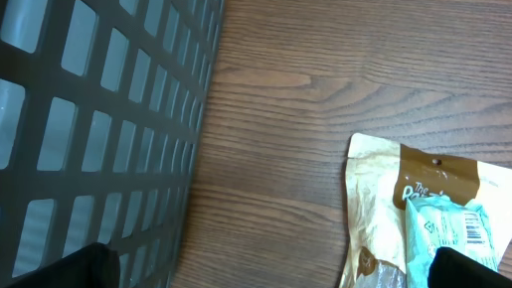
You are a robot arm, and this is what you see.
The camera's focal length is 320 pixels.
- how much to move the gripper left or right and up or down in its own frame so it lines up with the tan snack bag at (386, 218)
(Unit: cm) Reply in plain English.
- The sideways and vertical offset from the gripper's axis to the tan snack bag at (386, 218) is 9.6 cm to the right and 9.3 cm down.
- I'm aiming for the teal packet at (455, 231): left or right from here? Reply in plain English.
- With respect to the fingers, the teal packet at (455, 231) is located on the right.
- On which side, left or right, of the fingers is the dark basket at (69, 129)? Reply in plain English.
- To line up with the dark basket at (69, 129), the gripper must shift left.
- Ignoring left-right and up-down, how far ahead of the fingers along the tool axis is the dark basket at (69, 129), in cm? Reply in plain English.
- In the pointing direction, the distance still to close between the jaws and the dark basket at (69, 129) is 3.7 cm.
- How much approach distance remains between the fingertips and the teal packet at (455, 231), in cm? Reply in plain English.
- Counting only the direction the gripper points, the teal packet at (455, 231) is ahead of the jaw tips by 12.2 cm.
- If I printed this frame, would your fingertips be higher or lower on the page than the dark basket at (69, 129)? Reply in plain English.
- The fingertips are lower in the frame.
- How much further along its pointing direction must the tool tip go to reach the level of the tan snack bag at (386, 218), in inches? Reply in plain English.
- Along the gripper's pointing direction, the tan snack bag at (386, 218) lies ahead of the fingertips by 5.4 in.
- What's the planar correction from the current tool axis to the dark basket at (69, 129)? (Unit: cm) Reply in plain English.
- To line the gripper up with the dark basket at (69, 129) in its own frame, it should move 7.1 cm to the left and 2.7 cm up.
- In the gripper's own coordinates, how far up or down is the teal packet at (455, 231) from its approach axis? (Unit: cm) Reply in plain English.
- The TCP, moving up or down in gripper coordinates to center on the teal packet at (455, 231), needs to go 9.3 cm down.
